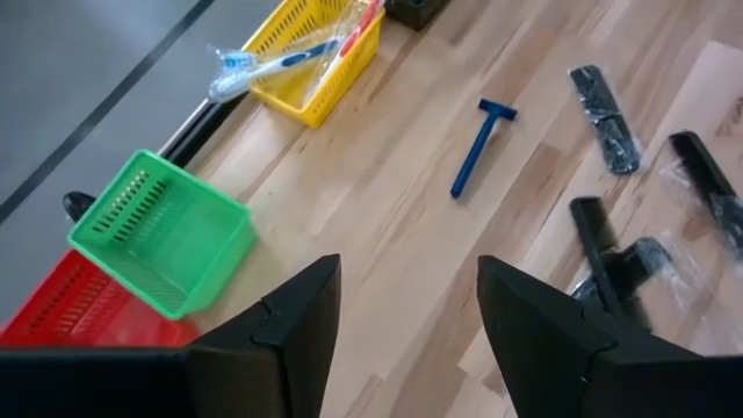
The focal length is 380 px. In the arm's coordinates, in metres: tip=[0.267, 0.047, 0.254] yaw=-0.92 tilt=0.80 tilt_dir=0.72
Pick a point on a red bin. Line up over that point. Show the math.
Red bin: at (70, 319)
Going straight down, the gripper lands at: (406, 354)
Error right in the image ≈ -0.340 m
Error up in the image ≈ 0.036 m
Image right, in the arm's axes = (cos(yaw), sin(yaw)) = (cos(-0.92), sin(-0.92)) = (0.606, -0.796)
Image up, in the arm's axes = (-sin(yaw), cos(yaw)) = (0.796, 0.606)
Move = error right × image right + error up × image up = -0.340 × (0.606, -0.796) + 0.036 × (0.796, 0.606) = (-0.177, 0.292) m
Target = tip + move = (0.267, 0.047) + (-0.177, 0.292) = (0.090, 0.339) m
Distance to move = √((-0.177)² + 0.292²) = 0.341 m
Lined up before the move (within 0.02 m)? 0.341 ≥ 0.02, so no
